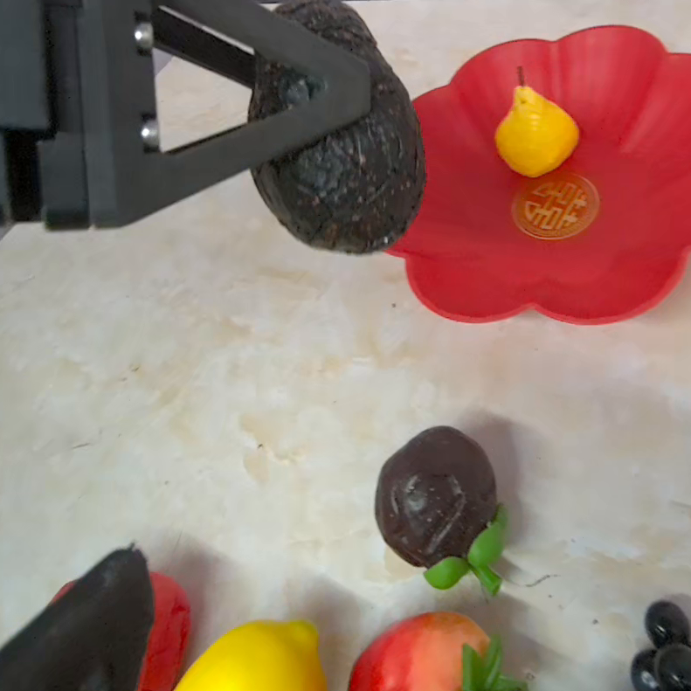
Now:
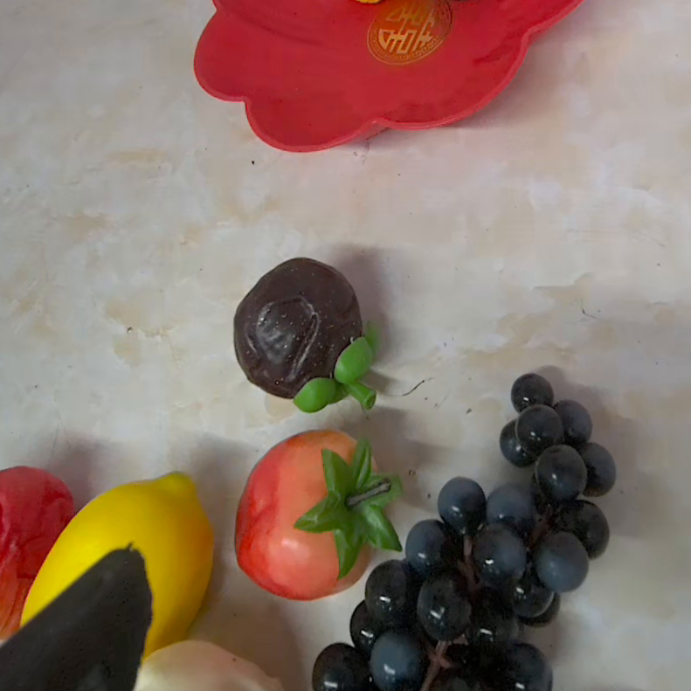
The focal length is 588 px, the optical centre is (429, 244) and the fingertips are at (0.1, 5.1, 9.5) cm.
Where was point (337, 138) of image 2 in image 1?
[491, 315]
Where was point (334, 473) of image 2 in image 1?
[470, 671]
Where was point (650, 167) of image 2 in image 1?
out of view
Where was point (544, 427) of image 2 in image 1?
[687, 673]
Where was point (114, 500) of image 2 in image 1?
[244, 639]
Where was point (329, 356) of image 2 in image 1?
[466, 537]
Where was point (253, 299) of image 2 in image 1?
[402, 461]
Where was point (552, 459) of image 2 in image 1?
out of view
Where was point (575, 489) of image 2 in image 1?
out of view
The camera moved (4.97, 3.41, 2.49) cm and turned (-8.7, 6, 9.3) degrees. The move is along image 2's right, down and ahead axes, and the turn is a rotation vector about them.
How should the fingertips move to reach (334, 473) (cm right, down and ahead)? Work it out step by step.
In image 1: (470, 671)
Lens distortion: small
With the camera's turn undone = (470, 671) rotated by (8.7, -6, -9.3) degrees = (463, 539)
Parallax in x = 463 - 334 = 129 px
Pixels from centre = 463 - 429 = 34 px
Depth = (focal length * move right - pixels from centre * move ahead) / parallax = (588 * 4.97 - 34 * 2.49) / 129 = (2922.36 - 84.66) / 129 = 2837.7 / 129 = 22.0 cm
Right of the camera: about -3.6 cm
Down from the camera: about 8.0 cm
From the fingertips = (right, down, depth) - fingertips = (-3.6, 8.0, 22.0) - (0.1, 5.1, 9.5) = (-3.7, 2.9, 12.5) cm
Would the fingertips close on that exact spot? no
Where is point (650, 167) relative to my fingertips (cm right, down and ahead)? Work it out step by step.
In image 1: out of view, so can't triangulate
Depth: about 29.9 cm
Right of the camera: about 11.3 cm
Down from the camera: about -3.6 cm
From the fingertips = (right, down, depth) - fingertips = (11.3, -3.6, 29.9) - (0.1, 5.1, 9.5) = (11.2, -8.7, 20.4) cm
Would the fingertips close on that exact spot? no
